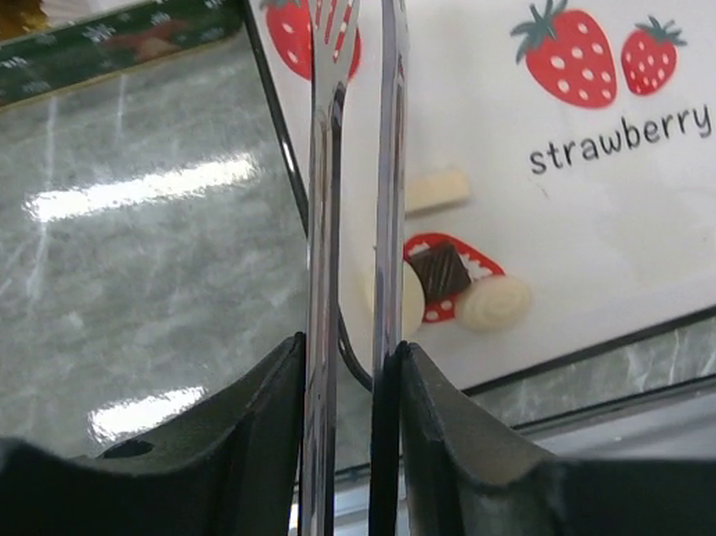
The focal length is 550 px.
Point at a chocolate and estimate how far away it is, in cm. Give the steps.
Position in the image: (440, 268)
Endpoints: (430, 248), (450, 294)
Size in the image = √((450 − 430)² + (294 − 248)²) = 50 px
Real size ≈ 2.5 cm
Depth = focal length × real size ÷ size in the image = 550 × 2.5 ÷ 50 = 27.5 cm
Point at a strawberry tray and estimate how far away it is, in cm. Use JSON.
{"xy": [622, 109], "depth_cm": 29.0}
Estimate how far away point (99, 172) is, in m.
0.258
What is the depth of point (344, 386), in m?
0.280
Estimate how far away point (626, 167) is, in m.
0.291
